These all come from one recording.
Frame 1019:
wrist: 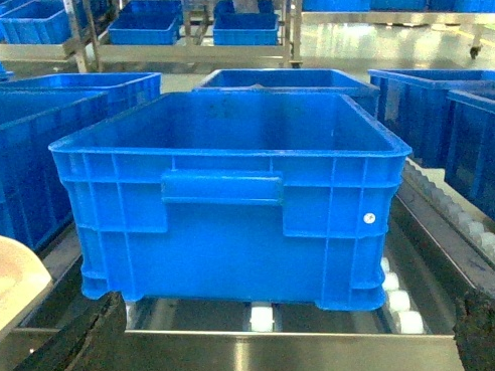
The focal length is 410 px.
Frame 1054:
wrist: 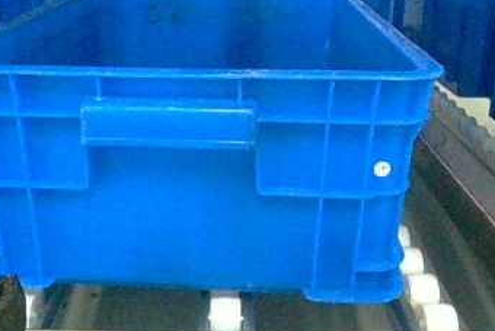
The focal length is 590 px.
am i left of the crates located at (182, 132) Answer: no
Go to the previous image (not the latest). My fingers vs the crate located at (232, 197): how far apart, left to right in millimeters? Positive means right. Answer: -26
